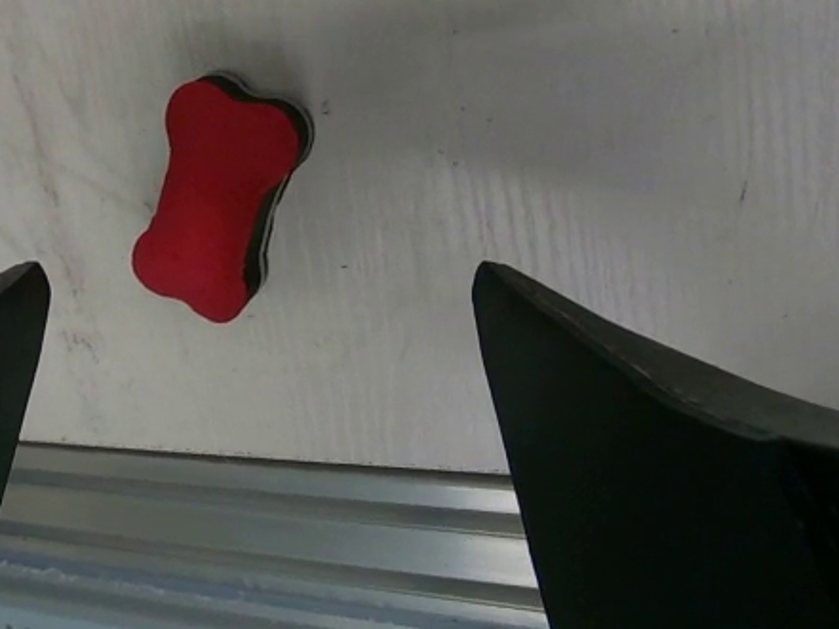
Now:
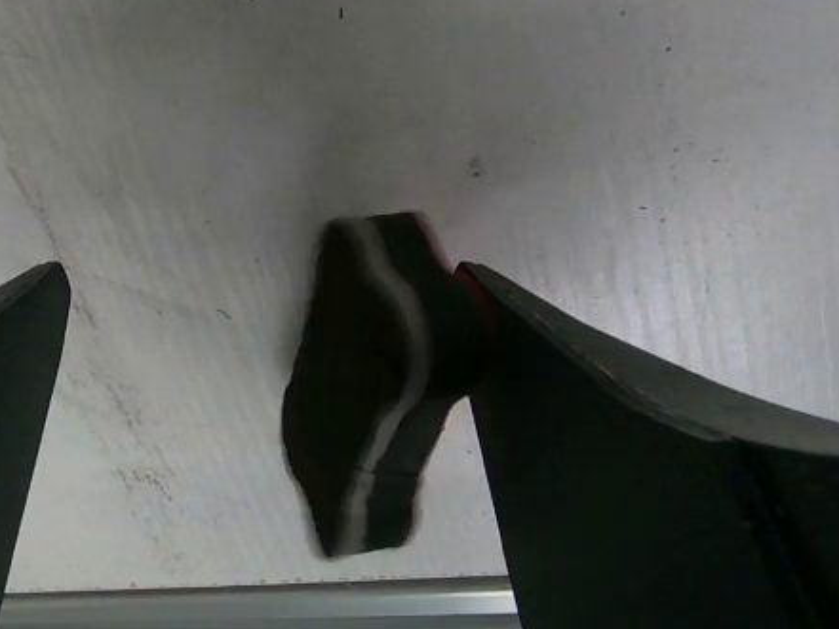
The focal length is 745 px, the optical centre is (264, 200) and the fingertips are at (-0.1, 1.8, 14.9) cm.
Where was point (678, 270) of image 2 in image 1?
[466, 207]
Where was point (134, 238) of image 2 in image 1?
[90, 137]
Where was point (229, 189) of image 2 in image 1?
[158, 106]
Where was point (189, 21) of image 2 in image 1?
out of view
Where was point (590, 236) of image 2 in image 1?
[404, 171]
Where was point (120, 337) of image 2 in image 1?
[74, 217]
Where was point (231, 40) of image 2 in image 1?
out of view
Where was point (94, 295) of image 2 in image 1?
[59, 179]
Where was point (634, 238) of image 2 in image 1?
[434, 177]
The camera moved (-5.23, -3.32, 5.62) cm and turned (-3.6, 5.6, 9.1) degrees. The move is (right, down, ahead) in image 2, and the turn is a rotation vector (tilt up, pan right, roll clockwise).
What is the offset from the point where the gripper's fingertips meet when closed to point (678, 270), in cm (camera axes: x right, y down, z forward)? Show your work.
Same point in image 1: (466, 207)
Lens distortion: small
Without the rotation = (466, 207) rotated by (3.6, -5.6, -9.1) degrees = (385, 135)
Disparity in x = 385 - 678 = -293 px
Pixels from centre = 385 - 264 = 121 px
Depth = (focal length × move right - pixels from centre × move ahead) / disparity = (745 × (-5.23) - 121 × 5.62) / (-293) = (-3896.35 - 680.02) / (-293) = -4576.37 / (-293) = 15.6 cm
Right of the camera = (x - centre x) × depth / focal length = (678 - 264) × 15.6 / 745 = 8.7 cm
Down from the camera = (y - centre y) × depth / focal length = (270 - 200) × 15.6 / 745 = 1.5 cm
Offset = (right, down, depth) - fingertips = (8.7, 1.5, 15.6) - (-0.1, 1.8, 14.9) = (8.8, -0.3, 0.7) cm
Between the fingers? no
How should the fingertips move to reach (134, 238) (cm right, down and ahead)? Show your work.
Same point in image 1: (90, 137)
Lens distortion: small
Without the rotation = (90, 137) rotated by (3.6, -5.6, -9.1) degrees = (-2, 123)
Disparity in x = -2 - 134 = -136 px
Pixels from centre = -2 - 264 = -266 px
Depth = (focal length × move right - pixels from centre × move ahead) / disparity = (745 × (-5.23) - (-266) × 5.62) / (-136) = (-3896.35 - (-1494.92)) / (-136) = -2401.43 / (-136) = 17.7 cm
Right of the camera = (x - centre x) × depth / focal length = (134 - 264) × 17.7 / 745 = -3.1 cm
Down from the camera = (y - centre y) × depth / focal length = (238 - 200) × 17.7 / 745 = 0.9 cm
Offset = (right, down, depth) - fingertips = (-3.1, 0.9, 17.7) - (-0.1, 1.8, 14.9) = (-3.0, -0.9, 2.8) cm
Between the fingers? no
